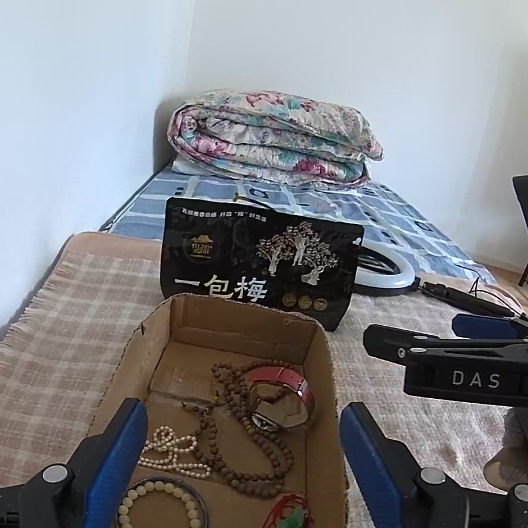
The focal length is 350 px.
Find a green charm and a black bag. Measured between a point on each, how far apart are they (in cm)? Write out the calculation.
Green charm: pixel (290, 526), depth ≈ 22.4 cm
Black bag: pixel (262, 256), depth ≈ 40.6 cm
Gap in the image plane ≈ 22.8 cm
Depth gap = 40.6 - 22.4 = 18.2 cm
Total distance = √(gap in the image plane² + depth gap²) = √(22.8² + 18.2²) = 29.2 cm
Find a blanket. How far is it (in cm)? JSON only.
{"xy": [262, 135], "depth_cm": 104.5}
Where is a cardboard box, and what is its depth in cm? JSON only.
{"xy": [190, 333], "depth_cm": 38.0}
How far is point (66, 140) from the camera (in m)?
0.45
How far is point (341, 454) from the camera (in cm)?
22.5
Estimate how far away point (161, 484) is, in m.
0.24
